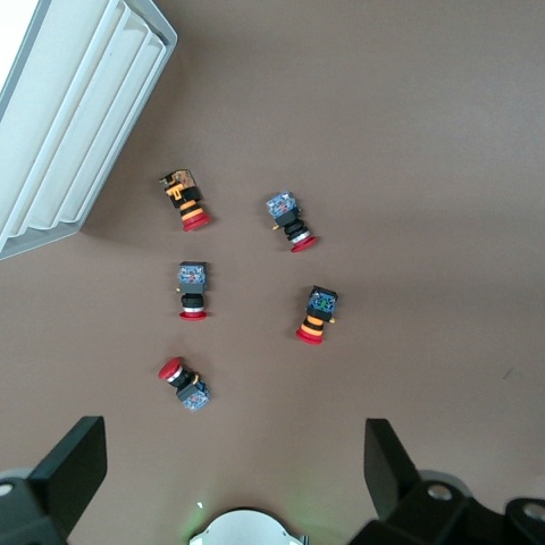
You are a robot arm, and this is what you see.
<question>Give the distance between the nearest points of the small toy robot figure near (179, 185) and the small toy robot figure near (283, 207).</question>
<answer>7.7 cm</answer>
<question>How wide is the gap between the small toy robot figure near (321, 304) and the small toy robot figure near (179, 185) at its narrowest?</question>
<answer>16.7 cm</answer>
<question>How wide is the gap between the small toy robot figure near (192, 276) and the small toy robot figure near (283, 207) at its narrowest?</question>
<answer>10.5 cm</answer>
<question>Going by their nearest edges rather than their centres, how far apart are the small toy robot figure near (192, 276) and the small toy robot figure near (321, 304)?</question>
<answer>12.9 cm</answer>
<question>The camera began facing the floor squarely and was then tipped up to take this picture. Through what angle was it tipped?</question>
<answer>14 deg</answer>
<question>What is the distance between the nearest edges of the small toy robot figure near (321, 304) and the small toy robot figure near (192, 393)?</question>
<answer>15.8 cm</answer>
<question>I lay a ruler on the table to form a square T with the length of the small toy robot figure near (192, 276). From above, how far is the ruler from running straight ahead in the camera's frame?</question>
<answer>87 deg</answer>
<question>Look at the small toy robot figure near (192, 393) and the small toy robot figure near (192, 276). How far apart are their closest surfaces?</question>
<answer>6.0 cm</answer>
